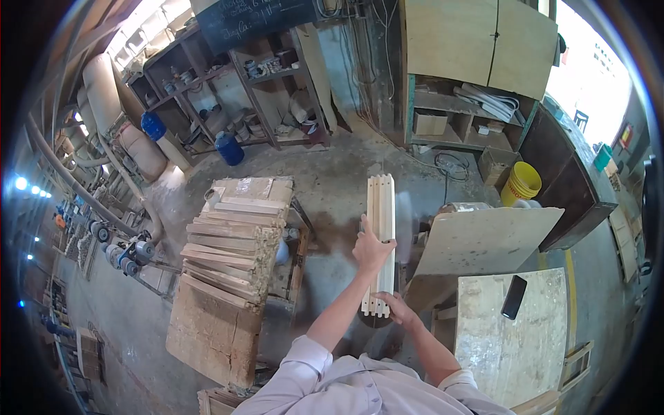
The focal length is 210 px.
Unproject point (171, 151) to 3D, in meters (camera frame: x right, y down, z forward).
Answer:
(-2.355, -0.862, 2.318)

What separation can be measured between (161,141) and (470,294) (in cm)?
347.0

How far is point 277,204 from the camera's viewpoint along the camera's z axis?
1003 mm

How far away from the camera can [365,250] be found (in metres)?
0.536

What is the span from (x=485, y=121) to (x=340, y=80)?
1624 mm

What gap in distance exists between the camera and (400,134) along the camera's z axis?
6.794 feet

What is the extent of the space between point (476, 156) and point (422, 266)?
1.725 metres

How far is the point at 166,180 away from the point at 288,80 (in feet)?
8.068

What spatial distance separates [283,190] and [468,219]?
84.3 cm

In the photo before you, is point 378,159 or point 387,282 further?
point 378,159

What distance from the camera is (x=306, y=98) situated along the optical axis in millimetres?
1912

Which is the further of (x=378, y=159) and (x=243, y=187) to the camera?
(x=378, y=159)

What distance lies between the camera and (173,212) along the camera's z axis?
7.185ft

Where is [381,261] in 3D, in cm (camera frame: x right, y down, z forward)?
(11.7, 12.7, 52.3)

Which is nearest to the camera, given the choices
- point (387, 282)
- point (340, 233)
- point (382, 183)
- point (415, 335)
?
point (415, 335)

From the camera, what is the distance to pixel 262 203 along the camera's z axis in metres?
1.014

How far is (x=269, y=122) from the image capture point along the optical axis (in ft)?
6.511

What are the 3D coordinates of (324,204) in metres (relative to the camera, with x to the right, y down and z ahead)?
(-0.090, -0.051, 1.850)

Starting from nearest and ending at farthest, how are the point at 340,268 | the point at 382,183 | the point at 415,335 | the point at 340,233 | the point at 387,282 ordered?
1. the point at 415,335
2. the point at 387,282
3. the point at 382,183
4. the point at 340,268
5. the point at 340,233

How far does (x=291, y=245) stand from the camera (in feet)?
4.655

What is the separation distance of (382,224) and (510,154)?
198.5cm

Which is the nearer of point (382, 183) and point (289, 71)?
point (382, 183)

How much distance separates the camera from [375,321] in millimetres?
1255
